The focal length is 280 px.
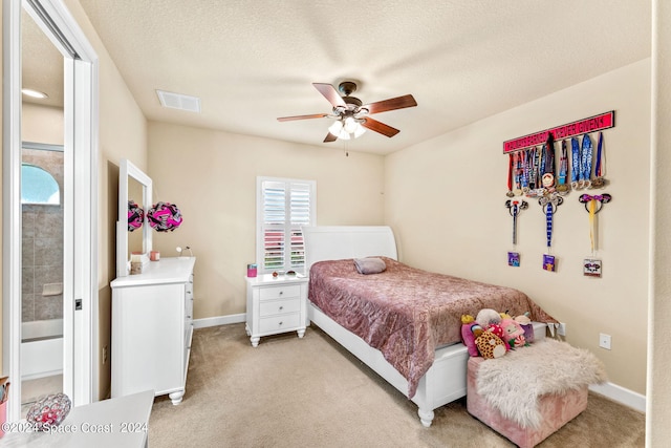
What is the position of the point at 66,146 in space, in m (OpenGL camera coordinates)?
(-1.55, 0.45, -1.64)

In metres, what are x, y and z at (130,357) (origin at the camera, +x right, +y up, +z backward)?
(-1.45, -0.94, -2.01)

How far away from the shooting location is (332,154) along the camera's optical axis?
14.5 feet

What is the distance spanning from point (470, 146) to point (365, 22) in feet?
7.18

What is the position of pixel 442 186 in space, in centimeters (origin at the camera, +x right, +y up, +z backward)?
(141, 50, -374)

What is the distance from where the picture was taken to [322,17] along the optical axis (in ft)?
5.52

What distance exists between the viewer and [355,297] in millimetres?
2730

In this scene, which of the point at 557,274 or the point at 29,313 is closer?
the point at 29,313

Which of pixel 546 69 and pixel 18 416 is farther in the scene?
pixel 546 69

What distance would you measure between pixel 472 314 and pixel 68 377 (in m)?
2.70

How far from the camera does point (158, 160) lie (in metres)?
3.38

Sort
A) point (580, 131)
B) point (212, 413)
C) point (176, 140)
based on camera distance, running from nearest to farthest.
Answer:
point (212, 413)
point (580, 131)
point (176, 140)

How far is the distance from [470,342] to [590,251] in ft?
4.38

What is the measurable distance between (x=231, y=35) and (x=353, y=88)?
1.04 m

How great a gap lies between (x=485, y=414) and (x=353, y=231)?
2.72m

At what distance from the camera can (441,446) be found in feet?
5.74

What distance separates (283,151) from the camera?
405 cm

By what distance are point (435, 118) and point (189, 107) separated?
2.66 meters

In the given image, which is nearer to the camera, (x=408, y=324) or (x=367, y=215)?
(x=408, y=324)

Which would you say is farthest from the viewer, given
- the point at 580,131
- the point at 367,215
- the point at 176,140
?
the point at 367,215

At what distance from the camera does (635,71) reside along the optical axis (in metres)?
2.10

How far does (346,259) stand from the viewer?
12.9 feet

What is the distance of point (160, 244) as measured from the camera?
3.37m
